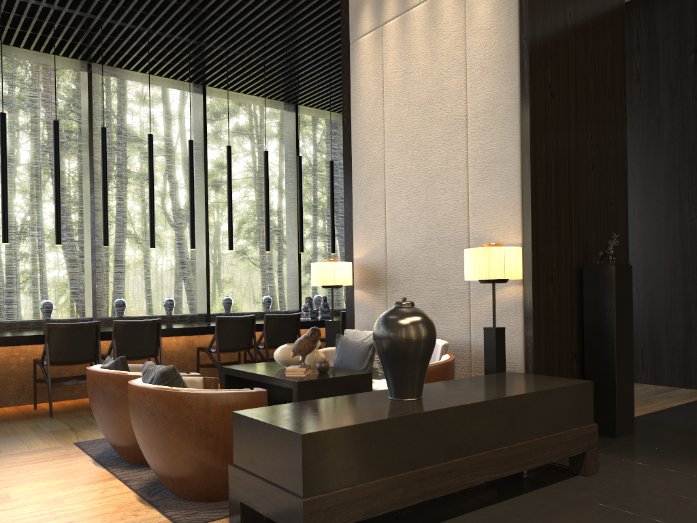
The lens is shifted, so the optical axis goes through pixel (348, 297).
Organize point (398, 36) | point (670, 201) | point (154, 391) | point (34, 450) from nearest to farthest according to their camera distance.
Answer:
point (154, 391) < point (34, 450) < point (398, 36) < point (670, 201)

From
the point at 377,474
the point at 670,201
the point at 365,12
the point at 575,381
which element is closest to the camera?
the point at 377,474

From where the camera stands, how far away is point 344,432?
2.34 metres

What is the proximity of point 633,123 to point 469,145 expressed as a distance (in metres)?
3.11

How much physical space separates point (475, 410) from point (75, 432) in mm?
3334

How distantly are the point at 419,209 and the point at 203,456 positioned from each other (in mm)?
2834

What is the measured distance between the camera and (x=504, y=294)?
4280 mm

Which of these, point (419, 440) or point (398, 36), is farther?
point (398, 36)

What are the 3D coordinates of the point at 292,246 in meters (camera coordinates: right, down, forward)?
(-0.87, -0.79, 9.33)

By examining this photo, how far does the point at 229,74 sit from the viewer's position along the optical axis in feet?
26.0

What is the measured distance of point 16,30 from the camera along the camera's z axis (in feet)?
21.3

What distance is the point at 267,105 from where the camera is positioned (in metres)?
9.19

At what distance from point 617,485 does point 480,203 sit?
7.09 feet

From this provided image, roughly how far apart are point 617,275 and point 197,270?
5.71 m

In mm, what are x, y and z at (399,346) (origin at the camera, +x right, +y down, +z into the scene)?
(237, 232, 2811)

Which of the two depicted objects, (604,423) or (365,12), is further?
(365,12)

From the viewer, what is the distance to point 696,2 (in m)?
6.04

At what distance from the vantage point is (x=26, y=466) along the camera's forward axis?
3.75 metres

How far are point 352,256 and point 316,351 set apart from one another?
1858mm

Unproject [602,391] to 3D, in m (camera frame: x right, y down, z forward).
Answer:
(1.78, 0.66, 4.23)

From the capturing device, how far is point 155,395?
2.92 meters

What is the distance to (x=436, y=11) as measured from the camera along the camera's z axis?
4762mm

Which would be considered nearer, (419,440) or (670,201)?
(419,440)
